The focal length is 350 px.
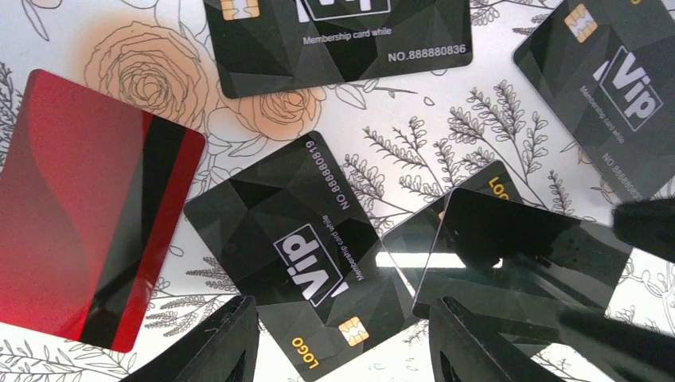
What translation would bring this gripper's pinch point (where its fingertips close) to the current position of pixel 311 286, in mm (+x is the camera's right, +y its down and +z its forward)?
(-12, 2, 33)

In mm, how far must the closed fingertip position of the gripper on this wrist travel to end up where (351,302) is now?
38

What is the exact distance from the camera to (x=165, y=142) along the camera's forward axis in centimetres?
11.1

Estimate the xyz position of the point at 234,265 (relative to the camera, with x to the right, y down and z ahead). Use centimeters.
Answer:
(-3.7, 2.7, 12.3)

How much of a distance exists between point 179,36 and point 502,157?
0.118m

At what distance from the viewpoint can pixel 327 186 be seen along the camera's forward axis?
0.121 metres

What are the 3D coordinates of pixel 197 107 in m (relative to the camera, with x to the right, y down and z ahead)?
(-0.046, -0.027, 0.111)

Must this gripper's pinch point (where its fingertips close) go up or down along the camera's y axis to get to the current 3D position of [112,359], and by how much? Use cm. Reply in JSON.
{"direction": "down", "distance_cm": 2.7}

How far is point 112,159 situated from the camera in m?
0.111

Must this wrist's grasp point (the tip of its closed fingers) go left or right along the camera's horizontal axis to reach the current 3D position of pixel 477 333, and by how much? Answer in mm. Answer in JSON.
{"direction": "right", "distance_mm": 26}

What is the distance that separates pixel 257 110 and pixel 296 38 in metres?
0.026

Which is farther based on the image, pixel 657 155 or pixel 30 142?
pixel 657 155

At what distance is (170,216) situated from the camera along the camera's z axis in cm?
11.7

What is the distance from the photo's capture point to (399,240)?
5.07 inches

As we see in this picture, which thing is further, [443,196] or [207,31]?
[443,196]

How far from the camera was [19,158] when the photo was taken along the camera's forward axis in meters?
0.107

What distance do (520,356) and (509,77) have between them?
0.097m

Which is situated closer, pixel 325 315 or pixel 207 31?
pixel 207 31

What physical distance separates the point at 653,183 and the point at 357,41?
13.2 cm

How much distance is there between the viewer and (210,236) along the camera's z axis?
12.0 cm

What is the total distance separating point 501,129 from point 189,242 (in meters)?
0.119

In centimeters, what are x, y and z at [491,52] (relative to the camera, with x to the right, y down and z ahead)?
(5.3, -4.8, 11.9)

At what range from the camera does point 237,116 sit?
0.371ft

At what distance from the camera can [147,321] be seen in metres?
0.123

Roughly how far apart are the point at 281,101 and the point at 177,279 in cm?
7.2
